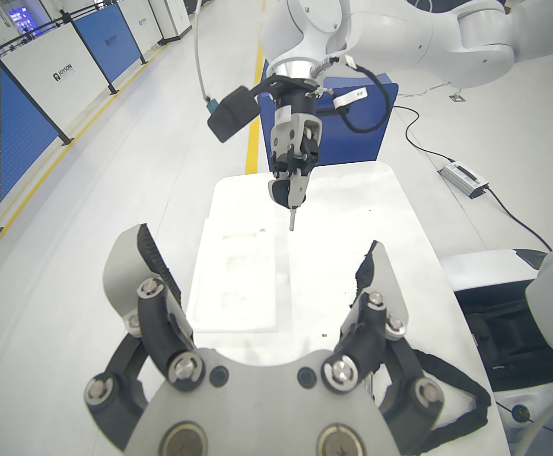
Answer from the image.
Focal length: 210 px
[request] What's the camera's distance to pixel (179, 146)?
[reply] 6.8 feet
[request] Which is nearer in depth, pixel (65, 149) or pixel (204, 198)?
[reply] pixel (204, 198)
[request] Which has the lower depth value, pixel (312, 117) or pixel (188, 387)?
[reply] pixel (188, 387)
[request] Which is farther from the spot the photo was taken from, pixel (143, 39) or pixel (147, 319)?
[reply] pixel (143, 39)
